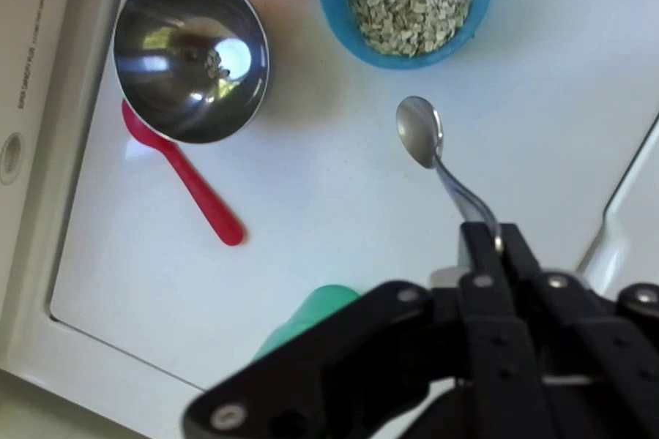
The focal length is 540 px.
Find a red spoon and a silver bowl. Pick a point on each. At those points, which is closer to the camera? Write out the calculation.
Red spoon: pixel (201, 193), depth ≈ 46.6 cm
Silver bowl: pixel (154, 102), depth ≈ 40.0 cm
Depths: 40.0 < 46.6
Answer: silver bowl
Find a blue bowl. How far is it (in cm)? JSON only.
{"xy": [330, 6], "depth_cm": 38.4}
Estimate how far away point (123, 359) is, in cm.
53.5
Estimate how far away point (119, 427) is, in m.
0.59
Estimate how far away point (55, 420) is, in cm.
59.6
